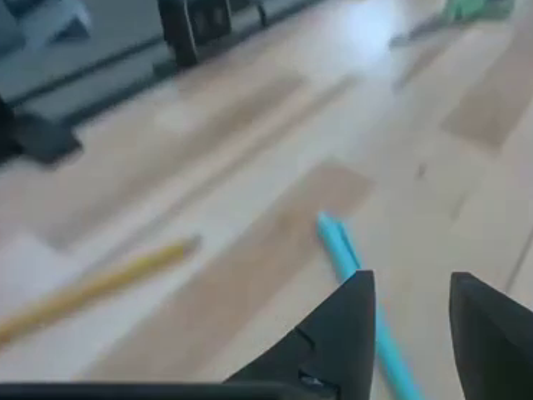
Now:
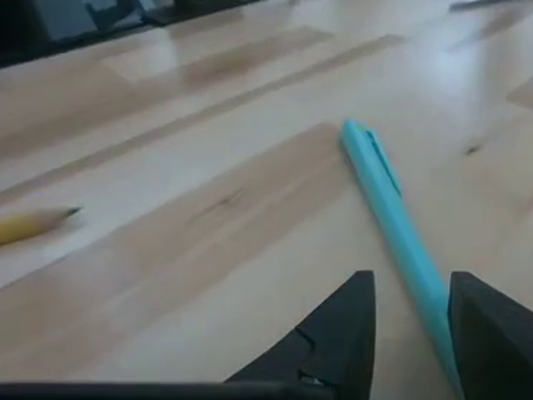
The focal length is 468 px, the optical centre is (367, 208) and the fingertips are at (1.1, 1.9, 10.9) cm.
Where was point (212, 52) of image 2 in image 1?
[225, 104]
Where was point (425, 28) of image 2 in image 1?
[373, 65]
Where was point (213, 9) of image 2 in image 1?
[206, 57]
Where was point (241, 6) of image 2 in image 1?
[227, 52]
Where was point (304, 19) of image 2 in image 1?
[280, 62]
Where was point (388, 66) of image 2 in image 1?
[354, 105]
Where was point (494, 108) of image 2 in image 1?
[432, 135]
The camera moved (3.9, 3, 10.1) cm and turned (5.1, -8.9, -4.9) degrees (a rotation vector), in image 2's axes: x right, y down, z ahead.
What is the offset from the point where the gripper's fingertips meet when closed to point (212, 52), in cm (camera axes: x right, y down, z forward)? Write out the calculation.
In image 1: (225, 104)
Lens distortion: small
Corrected for the turn = (225, 104) rotated by (-5.1, 8.9, 4.9) degrees = (310, 142)
Shift in x = 310 − 212 = 98 px
Pixels from centre = 310 − 367 = -57 px
Depth = (focal length × move right − pixels from centre × move ahead) ÷ shift = (468 × 3.9 − (-57) × 10.1) ÷ 98 = (1825.2 − (-575.7)) ÷ 98 = 2400.9 ÷ 98 = 24.5 cm
Right of the camera = (x − centre x) × depth ÷ focal length = (212 − 367) × 24.5 ÷ 468 = -8.1 cm
Down from the camera = (y − centre y) × depth ÷ focal length = (52 − 208) × 24.5 ÷ 468 = -8.2 cm
Offset = (right, down, depth) − fingertips = (-8.1, -8.2, 24.5) − (1.1, 1.9, 10.9) = (-9.2, -10.1, 13.6) cm
Between the fingers? no
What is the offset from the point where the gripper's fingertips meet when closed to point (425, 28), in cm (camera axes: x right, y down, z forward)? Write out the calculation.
In image 1: (373, 65)
Lens distortion: small
Corrected for the turn = (373, 65) rotated by (-5.1, 8.9, 4.9) degrees = (456, 112)
Shift in y = 112 − 28 = 84 px
Pixels from centre = 112 − 208 = -96 px
Depth = (focal length × move down − pixels from centre × move ahead) ÷ shift = (468 × 3 − (-96) × 10.1) ÷ 84 = (1404 − (-969.6)) ÷ 84 = 2373.6 ÷ 84 = 28.3 cm
Right of the camera = (x − centre x) × depth ÷ focal length = (425 − 367) × 28.3 ÷ 468 = 3.5 cm
Down from the camera = (y − centre y) × depth ÷ focal length = (28 − 208) × 28.3 ÷ 468 = -10.9 cm
Offset = (right, down, depth) − fingertips = (3.5, -10.9, 28.3) − (1.1, 1.9, 10.9) = (2.4, -12.8, 17.4) cm
Between the fingers? no
